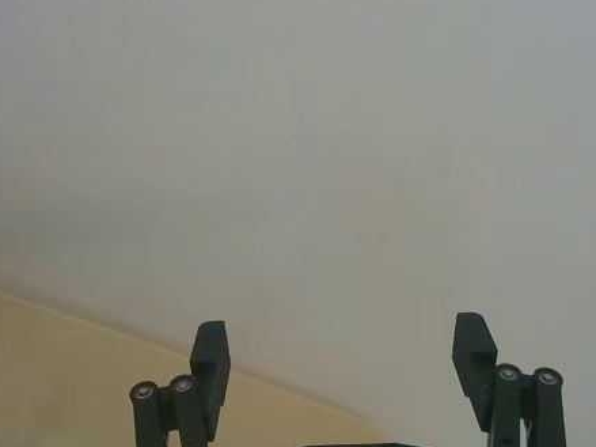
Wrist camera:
How far is the spot at (455, 177) from the spot at (357, 238)?
a. 5cm b. 8cm
Answer: a. 5cm
what is distance between the spot at (145, 69) and the spot at (238, 416)
a. 53cm b. 17cm c. 30cm d. 9cm
Answer: b. 17cm
Checking: how far is the spot at (455, 177) from my camera right now?
a. 38cm b. 13cm c. 22cm
Answer: c. 22cm
Which is closer to the camera if you compare the spot at (300, 434) and the spot at (145, 69)?
a. the spot at (300, 434) b. the spot at (145, 69)
Answer: b. the spot at (145, 69)
How far into the scene is the spot at (238, 416), counting from the camera?
a. 58cm b. 27cm c. 125cm
Answer: b. 27cm
What is the distance between the camera and the spot at (156, 67)?
a. 36cm b. 120cm c. 20cm d. 66cm
Answer: c. 20cm
From where this photo was taken, how far away is the spot at (174, 220)?
a. 5cm b. 23cm c. 14cm d. 8cm
Answer: b. 23cm
Estimate the distance between the camera and the spot at (357, 238).
a. 36cm b. 24cm
Answer: b. 24cm
